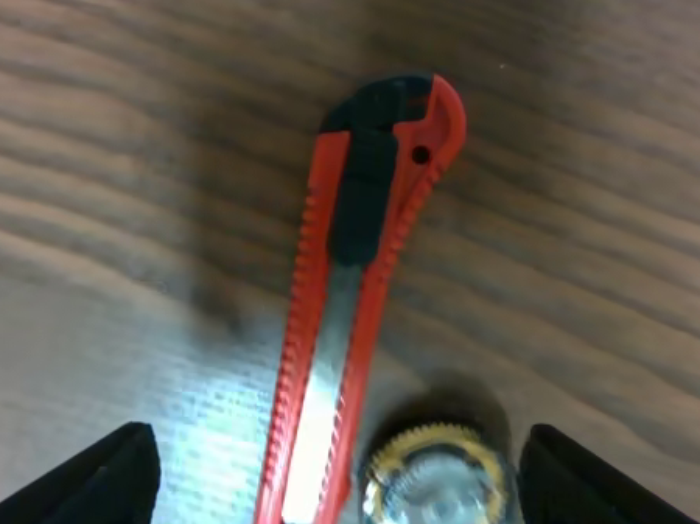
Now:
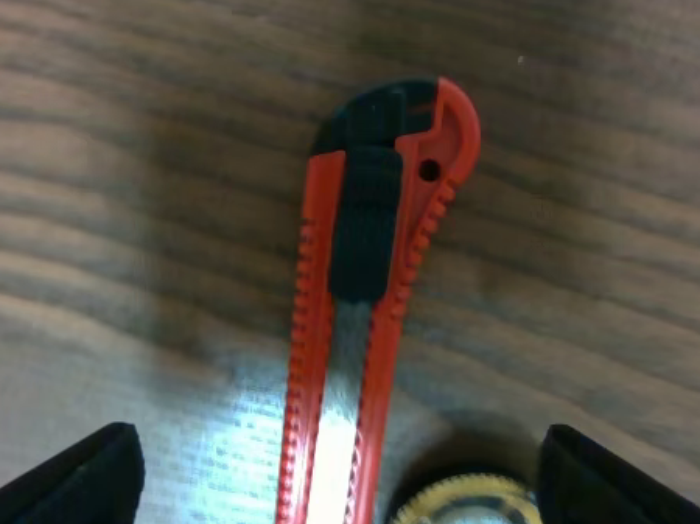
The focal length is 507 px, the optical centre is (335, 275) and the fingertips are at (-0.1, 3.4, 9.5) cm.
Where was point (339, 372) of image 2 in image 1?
[331, 325]
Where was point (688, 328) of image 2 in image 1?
[631, 309]
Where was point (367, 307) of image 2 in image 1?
[359, 269]
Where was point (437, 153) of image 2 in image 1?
[428, 139]
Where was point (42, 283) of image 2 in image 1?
[68, 233]
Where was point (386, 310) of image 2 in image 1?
[375, 273]
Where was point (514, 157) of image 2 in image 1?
[493, 149]
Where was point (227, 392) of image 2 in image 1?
[228, 342]
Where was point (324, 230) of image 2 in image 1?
[326, 201]
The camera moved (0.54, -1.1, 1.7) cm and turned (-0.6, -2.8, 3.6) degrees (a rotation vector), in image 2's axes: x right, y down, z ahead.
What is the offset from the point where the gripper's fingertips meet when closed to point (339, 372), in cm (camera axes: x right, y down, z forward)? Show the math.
Same point in image 1: (331, 325)
Lens distortion: small
With the camera's turn undone = (331, 325) rotated by (0.6, 2.8, -3.6) degrees = (359, 319)
Disparity in y = 319 - 372 = -53 px
Pixels from centre = 319 - 275 = 44 px
Depth = (focal length * move down - pixels from centre * move ahead) / disparity = (507 * (-1.1) - 44 * 1.7) / (-53) = (-557.7 - 74.8) / (-53) = -632.5 / (-53) = 11.9 cm
Right of the camera = (x - centre x) * depth / focal length = (339 - 335) * 11.9 / 507 = 0.1 cm
Down from the camera = (y - centre y) * depth / focal length = (372 - 275) * 11.9 / 507 = 2.3 cm
From the fingertips = (right, down, depth) - fingertips = (0.1, 2.3, 11.9) - (-0.1, 3.4, 9.5) = (0.2, -1.1, 2.4) cm
Would closing now pinch that exact spot? no
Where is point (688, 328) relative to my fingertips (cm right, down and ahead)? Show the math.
Same point in image 1: (631, 309)
Lens distortion: small
With the camera's turn undone = (631, 309) rotated by (0.6, 2.8, -3.6) degrees = (667, 285)
Disparity in y = 285 - 328 = -43 px
Pixels from centre = 285 - 275 = 10 px
Depth = (focal length * move down - pixels from centre * move ahead) / disparity = (507 * (-1.1) - 10 * 1.7) / (-43) = (-557.7 - 17) / (-43) = -574.7 / (-43) = 13.4 cm
Right of the camera ≈ 9.5 cm
Down from the camera ≈ 1.4 cm
From the fingertips = (right, down, depth) - fingertips = (9.5, 1.4, 13.4) - (-0.1, 3.4, 9.5) = (9.6, -2.0, 3.9) cm
Would closing now pinch that exact spot? no
